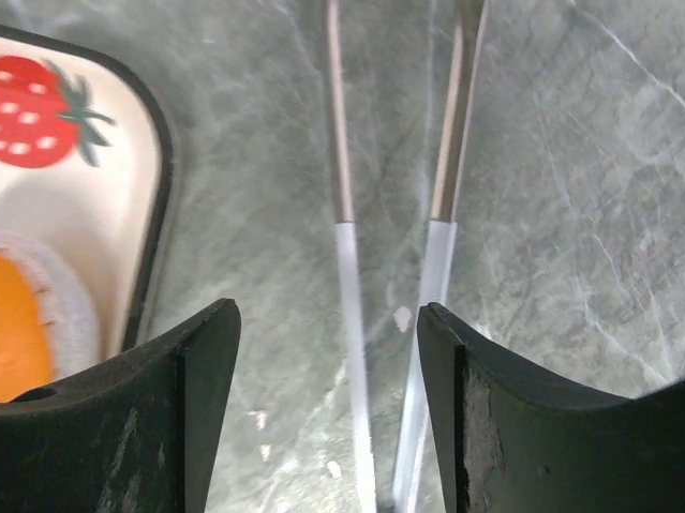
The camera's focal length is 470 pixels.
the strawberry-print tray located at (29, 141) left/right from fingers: left: 12.9 centimeters
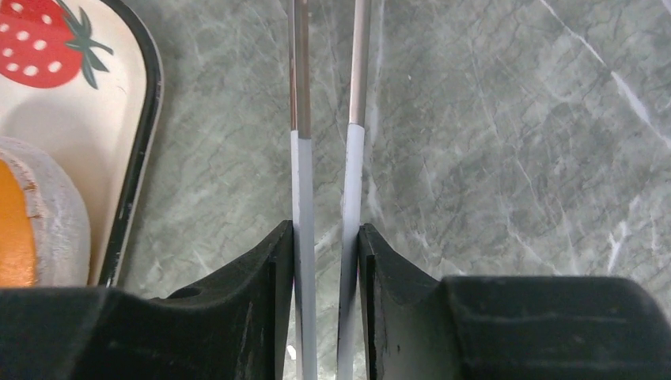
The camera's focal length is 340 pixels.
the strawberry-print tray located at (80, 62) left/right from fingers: left: 12.6 centimeters
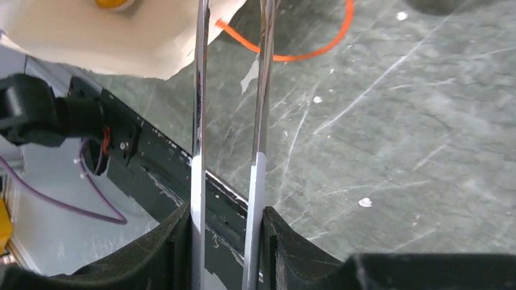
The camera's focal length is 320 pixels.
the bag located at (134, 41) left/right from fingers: left: 7.8 centimeters
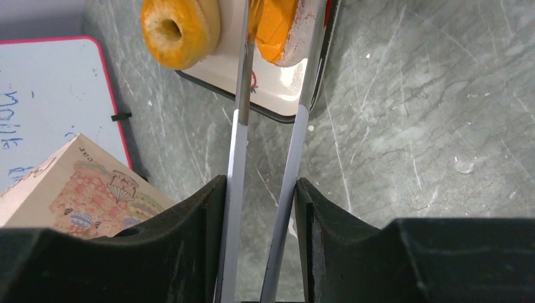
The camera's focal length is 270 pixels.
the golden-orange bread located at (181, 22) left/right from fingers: left: 8.9 centimeters
